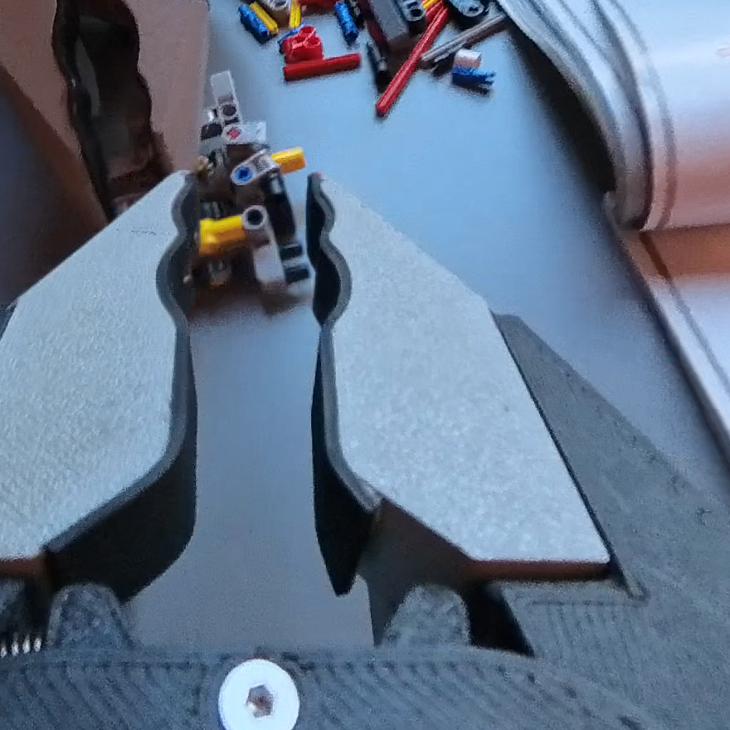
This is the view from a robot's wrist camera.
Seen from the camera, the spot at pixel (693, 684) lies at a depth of 0.07 metres.
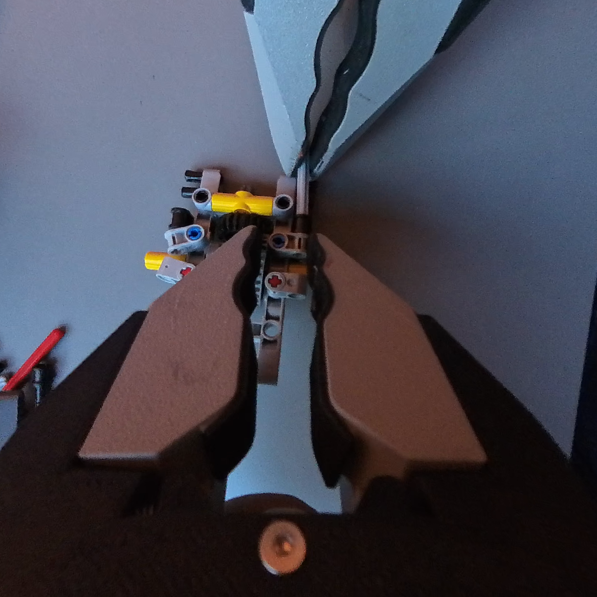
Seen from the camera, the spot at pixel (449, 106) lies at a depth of 0.17 metres.
